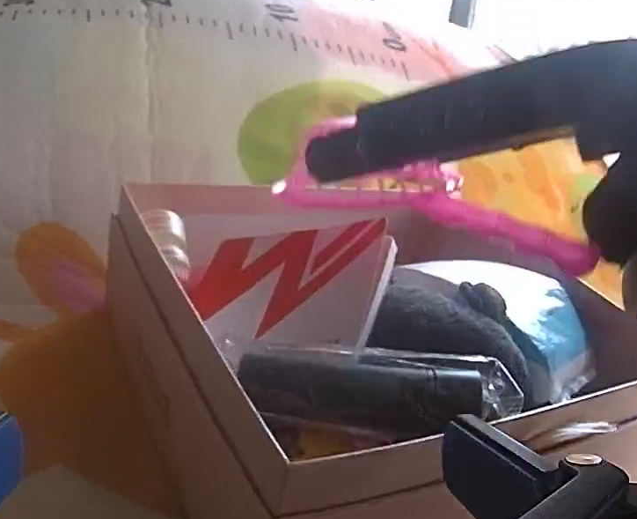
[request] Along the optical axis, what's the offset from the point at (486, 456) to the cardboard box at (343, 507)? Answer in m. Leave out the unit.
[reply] 0.05
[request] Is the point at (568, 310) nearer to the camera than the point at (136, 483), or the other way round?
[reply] point at (136, 483)
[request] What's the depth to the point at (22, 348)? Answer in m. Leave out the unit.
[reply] 0.28
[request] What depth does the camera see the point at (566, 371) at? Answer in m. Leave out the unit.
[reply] 0.25
